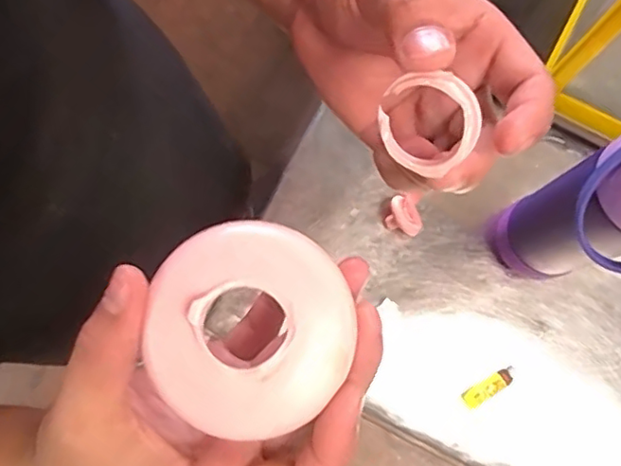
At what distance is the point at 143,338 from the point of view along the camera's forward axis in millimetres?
216

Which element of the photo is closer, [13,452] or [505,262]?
[13,452]

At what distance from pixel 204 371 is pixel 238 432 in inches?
0.95

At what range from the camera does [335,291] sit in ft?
0.717

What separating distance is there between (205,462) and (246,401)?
3.7cm

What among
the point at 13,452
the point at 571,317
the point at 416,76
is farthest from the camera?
the point at 571,317

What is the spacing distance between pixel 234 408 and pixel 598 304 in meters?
0.513

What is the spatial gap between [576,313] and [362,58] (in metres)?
0.438

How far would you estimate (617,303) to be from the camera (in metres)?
0.614

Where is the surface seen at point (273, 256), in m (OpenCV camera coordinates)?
(-0.013, 0.008, 0.217)

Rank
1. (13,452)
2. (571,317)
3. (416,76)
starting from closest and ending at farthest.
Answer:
(416,76) < (13,452) < (571,317)

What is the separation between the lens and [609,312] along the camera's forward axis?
0.612 m

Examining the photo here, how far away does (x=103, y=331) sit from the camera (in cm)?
21.4

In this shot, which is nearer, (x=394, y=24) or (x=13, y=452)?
(x=394, y=24)

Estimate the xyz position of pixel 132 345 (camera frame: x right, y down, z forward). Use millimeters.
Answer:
(-63, 40, 216)

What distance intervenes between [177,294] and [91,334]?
34 mm

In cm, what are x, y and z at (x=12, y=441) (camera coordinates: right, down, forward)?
(-14.2, 10.0, 28.9)

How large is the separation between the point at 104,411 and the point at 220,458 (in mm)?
46

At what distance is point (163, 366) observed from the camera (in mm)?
214

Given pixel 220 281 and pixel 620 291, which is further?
pixel 620 291

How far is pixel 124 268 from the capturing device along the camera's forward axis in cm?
21.6

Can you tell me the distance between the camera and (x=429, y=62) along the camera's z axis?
0.207 metres

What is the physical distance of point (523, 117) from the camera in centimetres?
22.3
